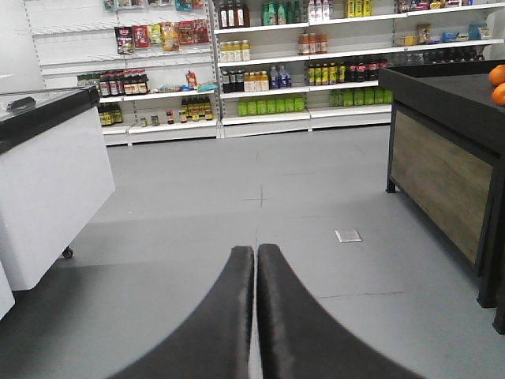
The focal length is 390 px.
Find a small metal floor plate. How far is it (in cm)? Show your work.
Pixel: (346, 235)
Opposite edges: (336, 236), (361, 235)
Apparent size = √((361 - 336)² + (236 - 235)²) = 25 px
Real size ≈ 12.3 cm
Distance = focal length · real size / apparent size = 390 · 12.3 / 25 = 191.9 cm
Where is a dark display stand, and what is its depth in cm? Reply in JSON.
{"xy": [441, 173], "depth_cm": 167.7}
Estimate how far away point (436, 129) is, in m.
1.62
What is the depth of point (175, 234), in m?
2.15
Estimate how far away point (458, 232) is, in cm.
158.1
